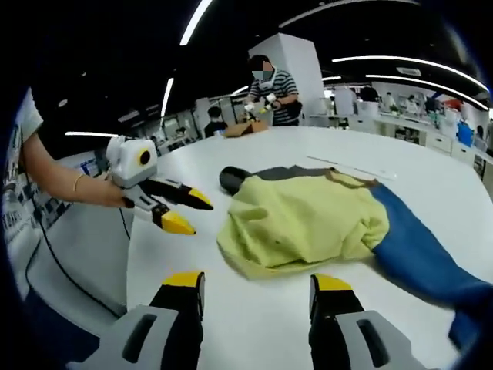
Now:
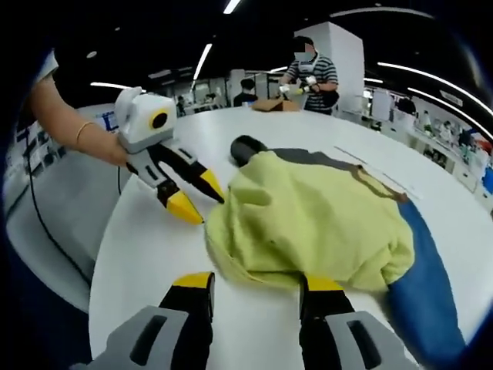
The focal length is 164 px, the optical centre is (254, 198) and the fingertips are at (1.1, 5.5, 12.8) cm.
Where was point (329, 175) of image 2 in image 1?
[307, 183]
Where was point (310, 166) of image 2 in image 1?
[290, 179]
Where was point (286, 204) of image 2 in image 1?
[278, 214]
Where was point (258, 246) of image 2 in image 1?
[267, 248]
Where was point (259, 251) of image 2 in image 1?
[269, 252]
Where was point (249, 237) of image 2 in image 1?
[259, 244]
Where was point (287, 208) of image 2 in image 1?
[280, 216]
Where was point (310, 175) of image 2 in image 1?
[292, 187]
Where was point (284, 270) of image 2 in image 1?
[290, 260]
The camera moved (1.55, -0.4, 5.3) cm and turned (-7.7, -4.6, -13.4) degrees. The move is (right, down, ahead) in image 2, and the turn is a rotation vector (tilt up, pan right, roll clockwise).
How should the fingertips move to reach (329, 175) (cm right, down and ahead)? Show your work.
In image 1: (307, 183)
Lens distortion: small
With the camera's turn undone = (307, 183) rotated by (7.7, 4.6, 13.4) degrees = (328, 175)
Parallax in x = 328 − 329 = -1 px, too small to triangulate
Depth by eye ≈ 26.4 cm
Right of the camera ≈ 13.1 cm
Down from the camera ≈ -4.1 cm
From the fingertips = (right, down, depth) − fingertips = (13.1, -4.1, 26.4) − (1.1, 5.5, 12.8) = (12.0, -9.6, 13.6) cm
Is that point where the fingertips would close? no
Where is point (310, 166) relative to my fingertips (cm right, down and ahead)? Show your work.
In image 1: (290, 179)
Lens distortion: small
With the camera's turn undone = (290, 179) rotated by (7.7, 4.6, 13.4) degrees = (311, 167)
Parallax in x = 311 − 310 = 1 px, too small to triangulate
Depth by eye ≈ 29.3 cm
Right of the camera ≈ 10.5 cm
Down from the camera ≈ -6.2 cm
From the fingertips = (right, down, depth) − fingertips = (10.5, -6.2, 29.3) − (1.1, 5.5, 12.8) = (9.4, -11.7, 16.5) cm
Is that point where the fingertips would close? no
